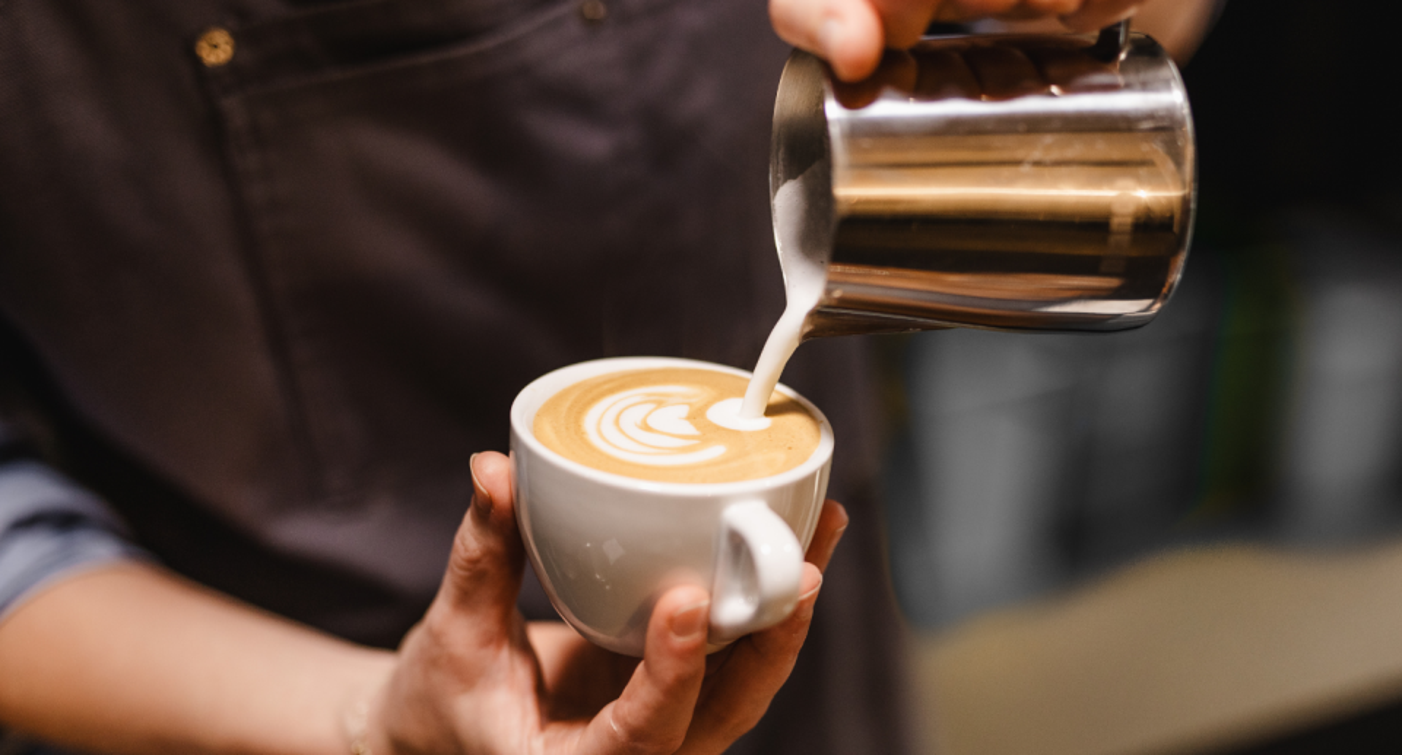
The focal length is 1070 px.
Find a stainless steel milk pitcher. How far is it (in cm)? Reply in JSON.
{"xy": [992, 183], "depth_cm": 28.0}
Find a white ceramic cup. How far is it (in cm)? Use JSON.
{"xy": [660, 529], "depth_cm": 28.7}
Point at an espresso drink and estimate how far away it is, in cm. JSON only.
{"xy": [675, 427], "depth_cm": 34.0}
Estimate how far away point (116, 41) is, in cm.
38.8
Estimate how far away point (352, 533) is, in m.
0.459
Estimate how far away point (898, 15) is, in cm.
27.6
